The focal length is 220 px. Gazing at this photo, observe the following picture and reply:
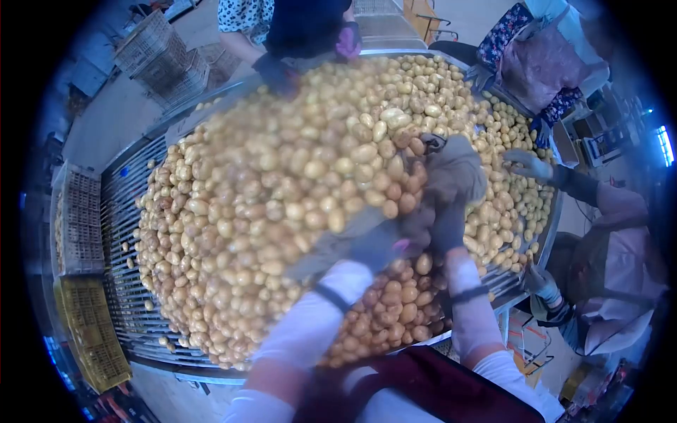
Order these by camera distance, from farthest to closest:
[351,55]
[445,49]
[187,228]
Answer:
[445,49] → [351,55] → [187,228]

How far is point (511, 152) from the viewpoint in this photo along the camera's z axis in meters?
0.592

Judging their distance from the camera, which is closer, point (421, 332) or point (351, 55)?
point (421, 332)

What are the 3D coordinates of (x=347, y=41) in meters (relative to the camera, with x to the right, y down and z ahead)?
(-0.009, -0.539, 0.506)

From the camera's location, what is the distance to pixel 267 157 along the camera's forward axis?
41.7cm

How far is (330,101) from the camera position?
0.511 meters

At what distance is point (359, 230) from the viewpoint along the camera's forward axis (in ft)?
1.467

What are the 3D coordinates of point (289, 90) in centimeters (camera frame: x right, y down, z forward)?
(-17.2, -35.8, 51.9)

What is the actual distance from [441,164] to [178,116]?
0.907 m

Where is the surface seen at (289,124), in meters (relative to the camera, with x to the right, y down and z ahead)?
(-0.147, -0.220, 0.469)

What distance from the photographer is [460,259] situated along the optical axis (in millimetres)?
410

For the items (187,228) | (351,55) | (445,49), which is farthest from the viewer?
(445,49)

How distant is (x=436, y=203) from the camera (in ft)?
1.560

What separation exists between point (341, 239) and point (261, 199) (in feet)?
0.647

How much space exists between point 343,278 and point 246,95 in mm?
622

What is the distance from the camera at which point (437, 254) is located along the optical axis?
487 mm

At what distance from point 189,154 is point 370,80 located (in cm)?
55.8

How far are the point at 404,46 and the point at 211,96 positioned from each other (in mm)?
998

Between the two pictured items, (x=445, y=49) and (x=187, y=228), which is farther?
(x=445, y=49)

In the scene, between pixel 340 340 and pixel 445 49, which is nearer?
pixel 340 340

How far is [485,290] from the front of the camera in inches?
14.03

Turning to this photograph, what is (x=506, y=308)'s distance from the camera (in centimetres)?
49.0

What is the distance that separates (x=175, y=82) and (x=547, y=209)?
2286 millimetres
